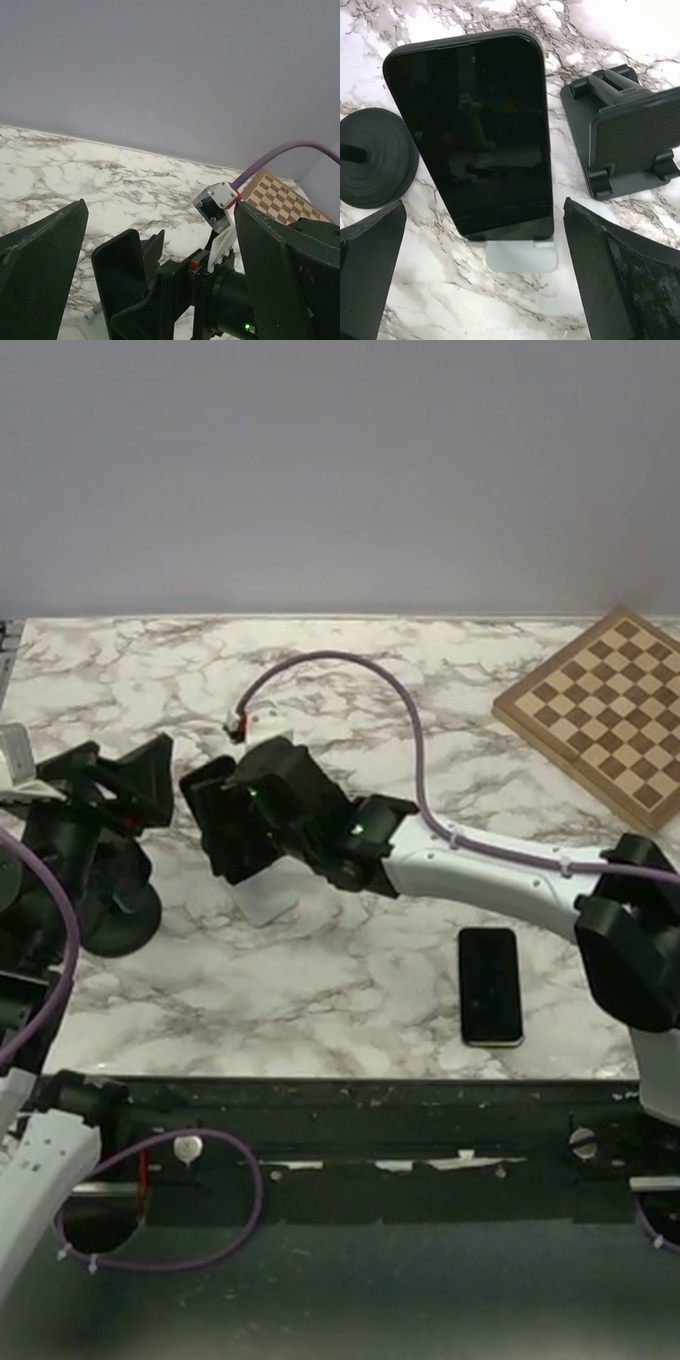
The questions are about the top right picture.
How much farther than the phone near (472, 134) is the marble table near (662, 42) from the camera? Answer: 5.0in.
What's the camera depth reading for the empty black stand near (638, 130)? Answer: 7.0in.
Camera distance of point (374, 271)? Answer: 4.2in.
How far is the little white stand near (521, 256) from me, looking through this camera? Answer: 10.2in.
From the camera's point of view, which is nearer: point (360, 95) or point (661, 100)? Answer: Point (661, 100).
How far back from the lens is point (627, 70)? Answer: 9.6in.
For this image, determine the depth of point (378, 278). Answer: 4.4in.
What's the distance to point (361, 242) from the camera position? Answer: 3.9in.
